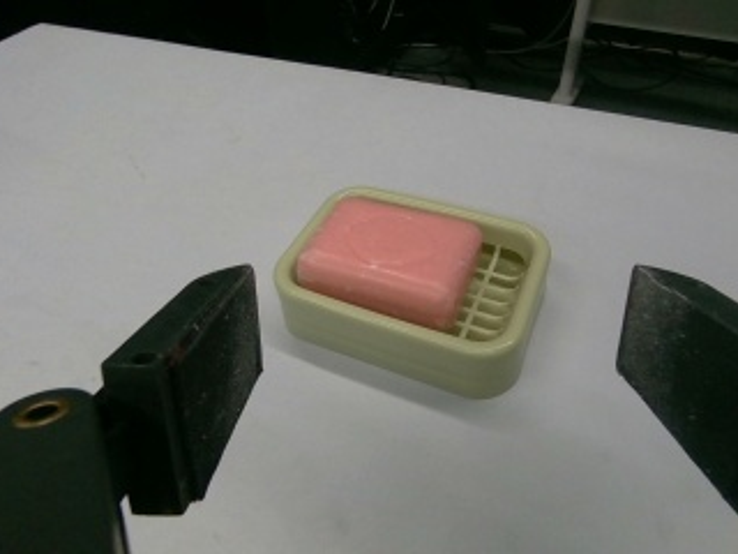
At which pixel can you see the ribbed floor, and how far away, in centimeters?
(490,294), 24.6 centimeters

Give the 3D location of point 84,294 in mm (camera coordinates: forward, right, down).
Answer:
(295, -162, 10)

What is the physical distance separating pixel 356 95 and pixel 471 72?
1.521m

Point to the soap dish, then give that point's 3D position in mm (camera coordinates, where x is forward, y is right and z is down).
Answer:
(416, 294), at (215, 21, 7)

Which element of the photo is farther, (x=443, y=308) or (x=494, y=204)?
(x=494, y=204)

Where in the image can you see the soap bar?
(388, 259)

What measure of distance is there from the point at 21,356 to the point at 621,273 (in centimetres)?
31.9

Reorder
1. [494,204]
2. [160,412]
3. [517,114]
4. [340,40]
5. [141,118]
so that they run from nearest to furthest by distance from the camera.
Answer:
[160,412] < [494,204] < [517,114] < [141,118] < [340,40]

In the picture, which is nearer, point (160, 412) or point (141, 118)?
point (160, 412)

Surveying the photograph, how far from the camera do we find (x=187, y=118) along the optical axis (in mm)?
415

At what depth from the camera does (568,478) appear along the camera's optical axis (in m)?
0.196

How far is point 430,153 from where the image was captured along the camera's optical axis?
351 mm

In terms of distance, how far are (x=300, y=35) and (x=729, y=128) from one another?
52.92 inches

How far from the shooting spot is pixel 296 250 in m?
0.251

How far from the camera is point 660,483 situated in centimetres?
19.1

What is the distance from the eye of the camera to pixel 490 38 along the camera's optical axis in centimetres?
188.8

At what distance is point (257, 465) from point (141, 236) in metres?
0.177

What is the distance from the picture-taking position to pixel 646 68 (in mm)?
1666

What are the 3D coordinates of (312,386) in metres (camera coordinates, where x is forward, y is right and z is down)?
(0.237, -0.026, 0.051)

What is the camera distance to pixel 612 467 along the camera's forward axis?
0.645 ft
